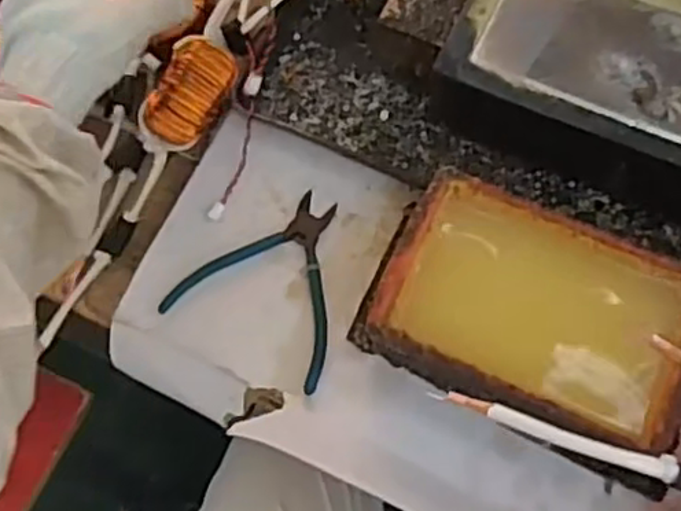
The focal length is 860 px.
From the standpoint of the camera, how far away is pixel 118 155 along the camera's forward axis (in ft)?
2.25

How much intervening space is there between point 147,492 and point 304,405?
1.846ft

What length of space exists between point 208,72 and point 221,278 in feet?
0.51

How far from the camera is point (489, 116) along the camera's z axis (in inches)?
26.54

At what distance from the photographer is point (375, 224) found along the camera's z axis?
65.4cm

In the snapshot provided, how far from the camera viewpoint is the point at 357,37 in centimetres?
71.6

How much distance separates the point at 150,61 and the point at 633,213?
0.40 m

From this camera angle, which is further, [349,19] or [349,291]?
[349,19]

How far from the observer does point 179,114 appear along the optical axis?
636 millimetres

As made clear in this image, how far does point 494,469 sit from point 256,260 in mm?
227

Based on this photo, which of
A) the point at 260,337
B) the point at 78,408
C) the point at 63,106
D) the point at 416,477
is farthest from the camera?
the point at 78,408

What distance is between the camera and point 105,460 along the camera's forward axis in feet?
3.43

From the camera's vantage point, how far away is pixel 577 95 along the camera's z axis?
597mm

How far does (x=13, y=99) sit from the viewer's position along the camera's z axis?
42.6 centimetres

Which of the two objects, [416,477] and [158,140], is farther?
[158,140]

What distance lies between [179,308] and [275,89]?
0.20 meters

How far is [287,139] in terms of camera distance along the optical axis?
66.7 cm

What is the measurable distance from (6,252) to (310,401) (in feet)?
0.83

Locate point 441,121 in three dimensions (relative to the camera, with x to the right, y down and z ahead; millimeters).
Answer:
(80, -106, 681)

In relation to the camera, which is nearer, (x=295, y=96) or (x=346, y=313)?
(x=346, y=313)

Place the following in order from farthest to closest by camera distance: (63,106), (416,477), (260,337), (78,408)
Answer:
1. (78,408)
2. (260,337)
3. (416,477)
4. (63,106)

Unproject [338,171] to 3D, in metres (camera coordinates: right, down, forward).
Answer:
(-0.002, -0.065, 0.662)

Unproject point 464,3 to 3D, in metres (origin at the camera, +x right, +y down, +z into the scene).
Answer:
(0.092, -0.186, 0.631)
